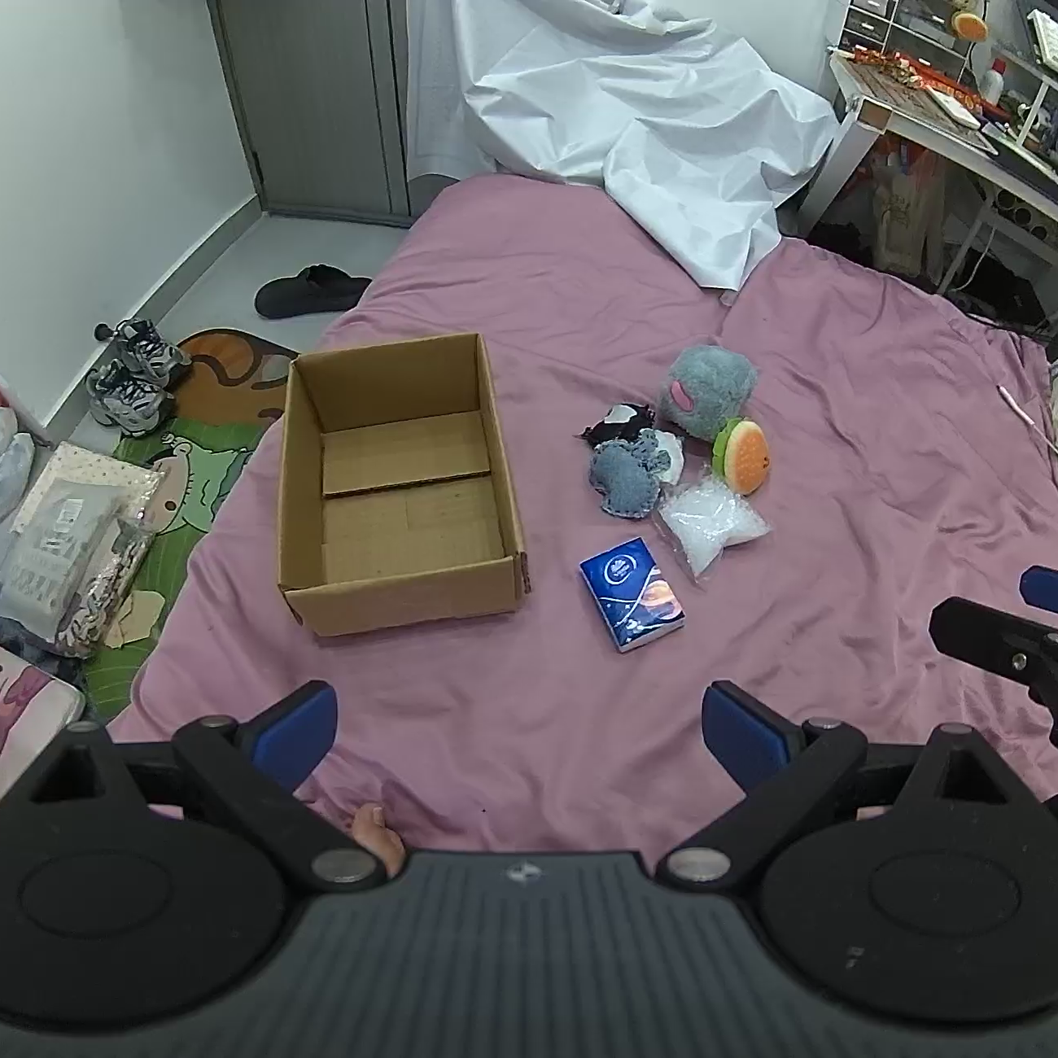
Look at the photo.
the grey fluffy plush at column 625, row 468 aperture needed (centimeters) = 6.3
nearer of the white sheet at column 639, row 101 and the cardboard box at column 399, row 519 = cardboard box
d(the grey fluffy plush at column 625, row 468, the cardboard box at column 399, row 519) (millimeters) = 184
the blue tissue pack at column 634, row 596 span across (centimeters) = 5.2
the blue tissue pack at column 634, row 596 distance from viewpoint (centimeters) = 42.8
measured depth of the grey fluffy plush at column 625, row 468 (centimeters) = 46.5
